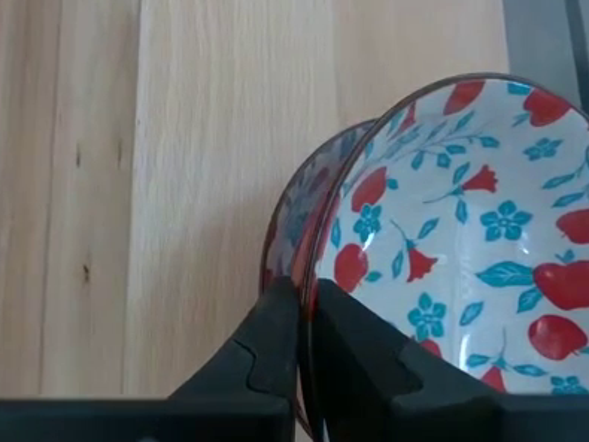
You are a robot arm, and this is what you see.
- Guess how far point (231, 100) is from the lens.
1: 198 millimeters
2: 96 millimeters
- 1
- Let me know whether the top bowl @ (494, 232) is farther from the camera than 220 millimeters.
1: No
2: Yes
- 1
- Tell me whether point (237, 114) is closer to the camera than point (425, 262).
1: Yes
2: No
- 2
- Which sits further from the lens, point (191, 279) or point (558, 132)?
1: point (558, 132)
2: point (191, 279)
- 2
